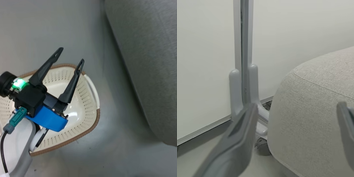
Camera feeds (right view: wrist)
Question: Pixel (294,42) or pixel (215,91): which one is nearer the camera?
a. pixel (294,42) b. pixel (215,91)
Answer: b. pixel (215,91)

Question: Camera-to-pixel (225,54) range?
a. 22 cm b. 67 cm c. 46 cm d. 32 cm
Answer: b. 67 cm

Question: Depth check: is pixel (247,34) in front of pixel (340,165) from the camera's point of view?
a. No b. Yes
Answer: a. No

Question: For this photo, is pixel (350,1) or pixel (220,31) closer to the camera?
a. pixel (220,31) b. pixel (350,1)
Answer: a. pixel (220,31)

